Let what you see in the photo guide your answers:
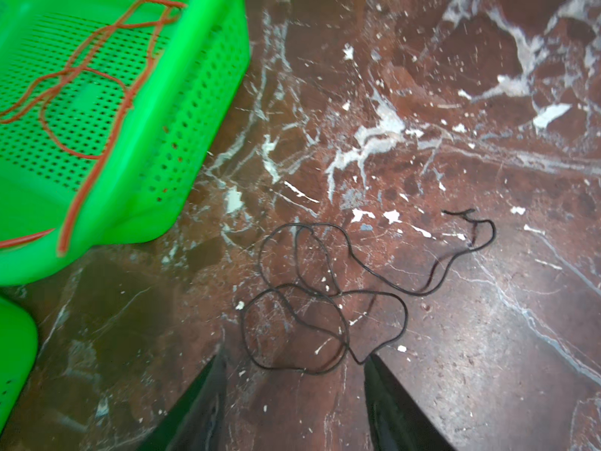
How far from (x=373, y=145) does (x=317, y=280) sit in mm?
107

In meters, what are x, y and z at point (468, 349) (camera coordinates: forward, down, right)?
(0.160, 0.072, 0.105)

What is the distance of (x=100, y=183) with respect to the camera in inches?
4.35

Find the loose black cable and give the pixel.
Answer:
(321,290)

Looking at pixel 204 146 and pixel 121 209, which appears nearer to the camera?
pixel 121 209

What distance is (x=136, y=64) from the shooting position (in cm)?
24.9

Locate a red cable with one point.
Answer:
(120, 117)

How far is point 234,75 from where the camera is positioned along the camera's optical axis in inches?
8.12

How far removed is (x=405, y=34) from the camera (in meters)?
0.218

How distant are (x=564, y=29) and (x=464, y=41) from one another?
0.071 meters

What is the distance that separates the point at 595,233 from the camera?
6.48 inches

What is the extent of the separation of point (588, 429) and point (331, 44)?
0.302 meters

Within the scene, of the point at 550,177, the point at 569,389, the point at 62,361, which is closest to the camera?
the point at 569,389

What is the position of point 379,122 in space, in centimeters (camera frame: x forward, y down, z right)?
(20.4, -7.7, 6.3)

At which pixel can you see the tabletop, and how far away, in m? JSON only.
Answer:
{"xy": [503, 351], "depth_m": 0.158}

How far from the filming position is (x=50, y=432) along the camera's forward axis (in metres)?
0.186

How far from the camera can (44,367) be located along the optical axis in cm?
19.8

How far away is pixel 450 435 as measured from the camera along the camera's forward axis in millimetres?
152

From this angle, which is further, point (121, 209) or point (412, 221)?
point (412, 221)

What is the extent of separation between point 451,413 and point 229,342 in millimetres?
147
